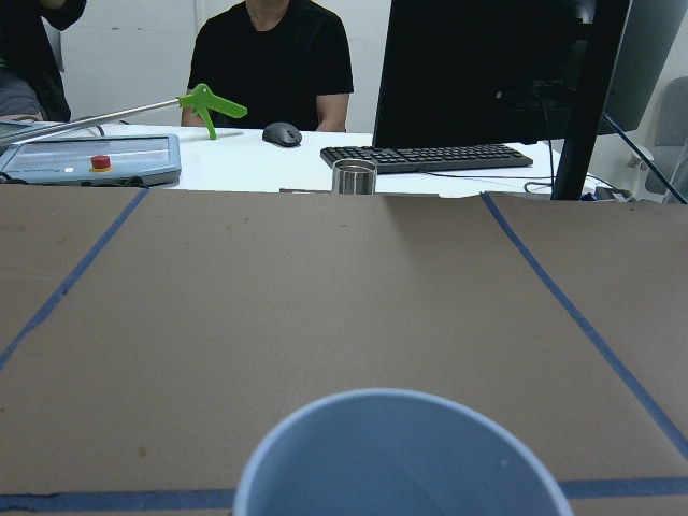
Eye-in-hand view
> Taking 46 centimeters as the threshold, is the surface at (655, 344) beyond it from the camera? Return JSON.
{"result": false}
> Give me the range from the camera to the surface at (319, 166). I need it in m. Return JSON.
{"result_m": 1.002}
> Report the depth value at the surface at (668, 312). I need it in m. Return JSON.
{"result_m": 0.404}
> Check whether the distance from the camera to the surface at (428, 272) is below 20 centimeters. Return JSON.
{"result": false}
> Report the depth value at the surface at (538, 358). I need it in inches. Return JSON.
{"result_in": 13.5}
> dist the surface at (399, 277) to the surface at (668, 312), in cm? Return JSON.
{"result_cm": 22.0}
